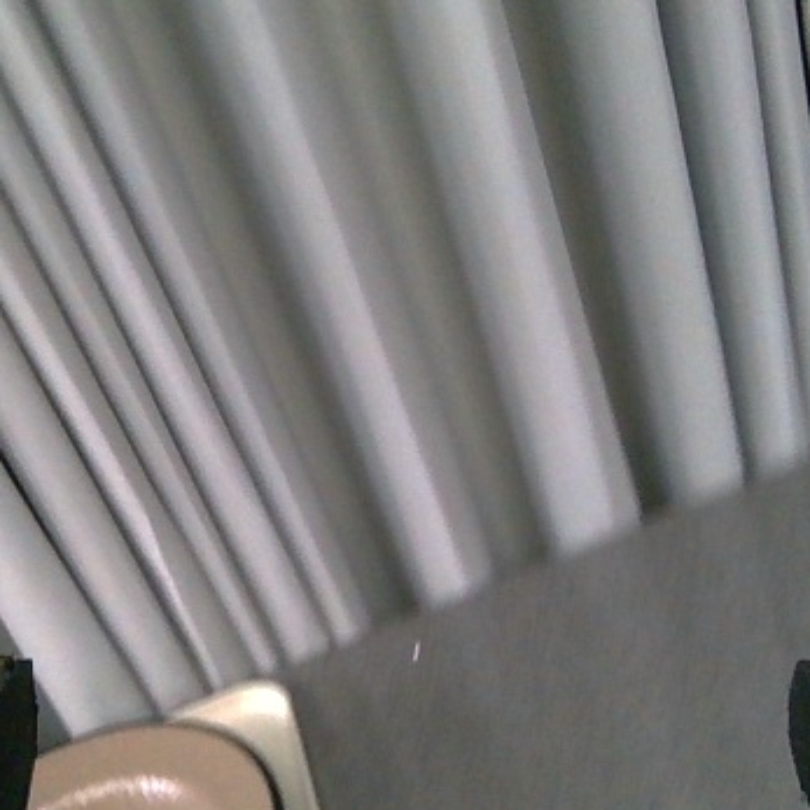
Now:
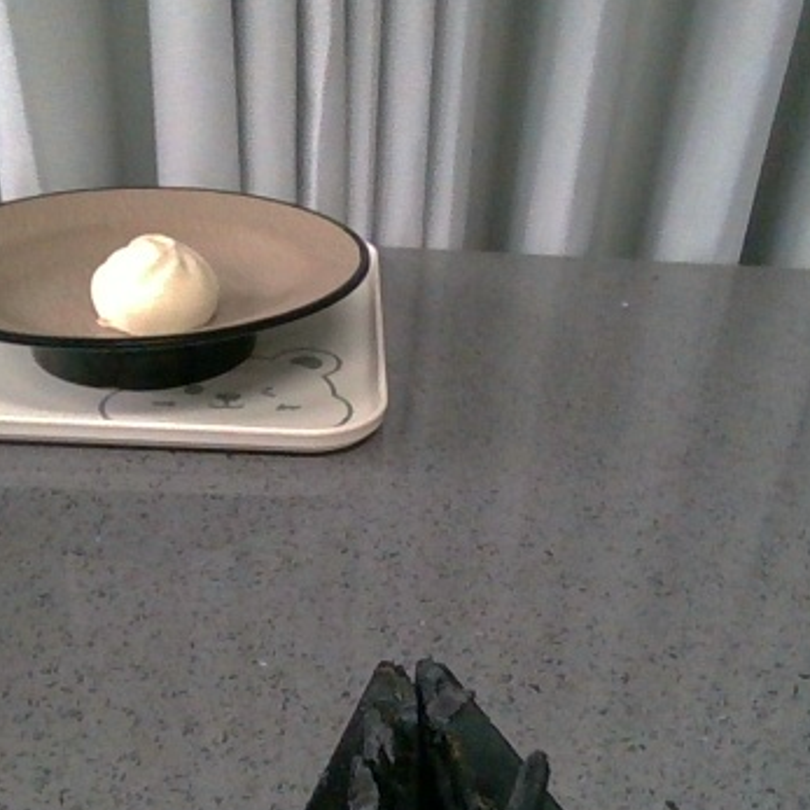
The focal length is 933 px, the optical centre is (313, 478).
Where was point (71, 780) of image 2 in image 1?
out of view
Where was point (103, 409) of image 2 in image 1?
out of view
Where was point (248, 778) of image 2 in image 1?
out of view
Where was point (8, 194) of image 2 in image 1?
out of view
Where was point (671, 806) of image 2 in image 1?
out of view
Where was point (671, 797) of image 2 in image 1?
out of view
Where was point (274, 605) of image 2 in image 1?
out of view
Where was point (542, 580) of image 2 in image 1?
out of view
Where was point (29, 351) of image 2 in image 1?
out of view
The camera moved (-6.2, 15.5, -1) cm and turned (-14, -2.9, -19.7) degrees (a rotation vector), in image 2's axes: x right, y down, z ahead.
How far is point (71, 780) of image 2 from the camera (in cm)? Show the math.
In image 1: out of view, so can't triangulate
Estimated depth: about 24.3 cm
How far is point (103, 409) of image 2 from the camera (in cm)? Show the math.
In image 1: out of view, so can't triangulate
Estimated depth: about 41.8 cm
